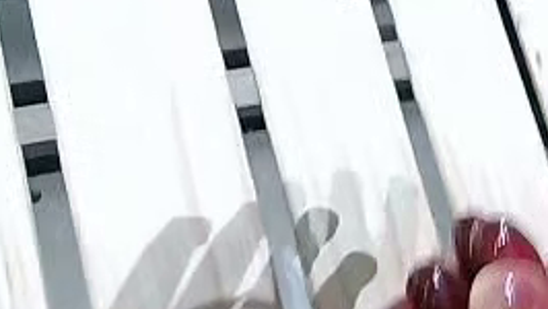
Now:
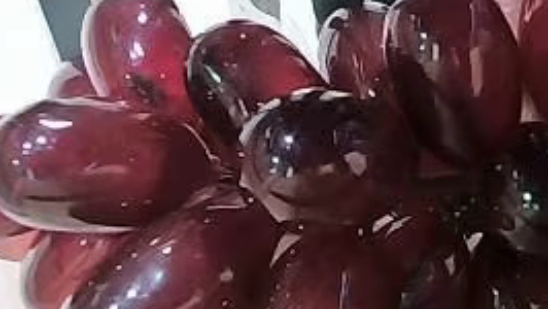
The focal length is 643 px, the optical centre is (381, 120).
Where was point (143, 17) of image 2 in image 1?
out of view
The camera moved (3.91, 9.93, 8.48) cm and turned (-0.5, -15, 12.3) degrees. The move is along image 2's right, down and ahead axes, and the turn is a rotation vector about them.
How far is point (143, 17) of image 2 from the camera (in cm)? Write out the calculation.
Match in image 1: out of view, so can't triangulate
Estimated depth: about 11.1 cm
